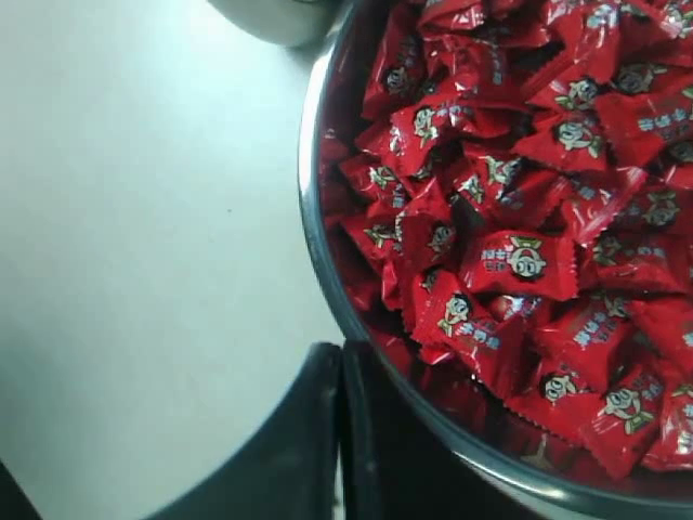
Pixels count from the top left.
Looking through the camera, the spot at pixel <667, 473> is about 17.0 cm away.
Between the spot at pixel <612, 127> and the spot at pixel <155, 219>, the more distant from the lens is the spot at pixel <155, 219>.
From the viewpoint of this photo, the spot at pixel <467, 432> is 18.3 cm away.
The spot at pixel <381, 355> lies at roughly 19.6 cm from the camera.
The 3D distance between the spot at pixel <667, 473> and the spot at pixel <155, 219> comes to 24.9 cm.
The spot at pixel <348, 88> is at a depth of 21.7 cm.
